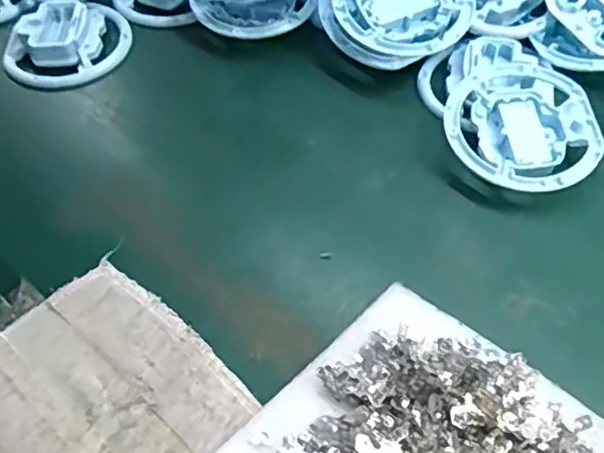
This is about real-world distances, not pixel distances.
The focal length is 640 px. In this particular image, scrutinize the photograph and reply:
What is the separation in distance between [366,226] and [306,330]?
0.091 m

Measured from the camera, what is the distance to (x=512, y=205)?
432 mm

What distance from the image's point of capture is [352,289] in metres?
0.386

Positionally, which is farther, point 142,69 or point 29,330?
point 142,69

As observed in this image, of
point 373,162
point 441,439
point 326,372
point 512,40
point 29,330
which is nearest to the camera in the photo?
point 441,439

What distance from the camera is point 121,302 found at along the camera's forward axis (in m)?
0.386

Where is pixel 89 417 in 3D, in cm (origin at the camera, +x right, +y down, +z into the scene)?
(-11.4, 10.3, 33.7)

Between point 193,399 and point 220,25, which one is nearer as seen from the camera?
point 193,399

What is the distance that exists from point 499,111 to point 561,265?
12.3 cm

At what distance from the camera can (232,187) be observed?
1.520 ft

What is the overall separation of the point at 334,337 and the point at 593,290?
0.535 feet

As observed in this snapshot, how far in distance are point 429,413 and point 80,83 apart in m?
0.396

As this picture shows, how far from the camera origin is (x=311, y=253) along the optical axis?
0.408 m

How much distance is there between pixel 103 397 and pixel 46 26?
356mm

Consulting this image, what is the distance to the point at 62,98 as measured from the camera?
534 millimetres

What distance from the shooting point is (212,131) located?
502 mm

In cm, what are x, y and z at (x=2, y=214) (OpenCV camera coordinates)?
(-21.0, -0.7, 45.7)

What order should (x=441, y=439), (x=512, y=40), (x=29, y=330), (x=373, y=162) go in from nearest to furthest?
1. (x=441, y=439)
2. (x=29, y=330)
3. (x=373, y=162)
4. (x=512, y=40)

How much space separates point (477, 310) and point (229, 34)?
0.302 m

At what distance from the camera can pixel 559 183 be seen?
0.415 metres

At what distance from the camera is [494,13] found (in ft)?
1.671

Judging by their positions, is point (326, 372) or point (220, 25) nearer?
point (326, 372)

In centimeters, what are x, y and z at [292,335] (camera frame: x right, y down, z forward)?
(-0.5, 6.3, 36.5)
